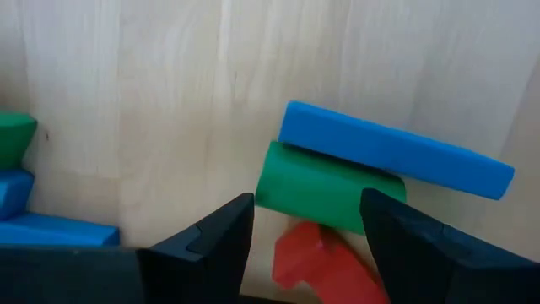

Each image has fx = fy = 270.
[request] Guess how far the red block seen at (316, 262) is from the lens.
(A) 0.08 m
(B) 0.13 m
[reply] B
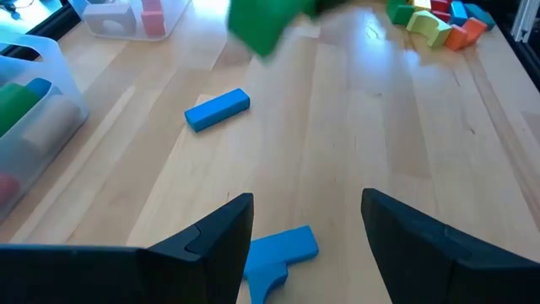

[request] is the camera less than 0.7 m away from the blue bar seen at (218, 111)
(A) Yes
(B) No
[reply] A
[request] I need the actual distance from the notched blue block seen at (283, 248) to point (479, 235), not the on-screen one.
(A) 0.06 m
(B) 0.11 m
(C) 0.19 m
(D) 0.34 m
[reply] C
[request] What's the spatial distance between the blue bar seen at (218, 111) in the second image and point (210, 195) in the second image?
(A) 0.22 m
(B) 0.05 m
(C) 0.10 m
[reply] C
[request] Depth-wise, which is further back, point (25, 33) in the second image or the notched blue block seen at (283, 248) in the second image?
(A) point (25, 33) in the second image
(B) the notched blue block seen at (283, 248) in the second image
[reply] A
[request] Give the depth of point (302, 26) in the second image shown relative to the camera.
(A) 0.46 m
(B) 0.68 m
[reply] A
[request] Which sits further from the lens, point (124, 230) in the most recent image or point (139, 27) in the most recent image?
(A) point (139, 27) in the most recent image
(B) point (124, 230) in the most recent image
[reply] A
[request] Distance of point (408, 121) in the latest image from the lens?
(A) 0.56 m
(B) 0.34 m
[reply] B
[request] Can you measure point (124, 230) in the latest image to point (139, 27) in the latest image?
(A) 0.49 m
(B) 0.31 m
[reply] B
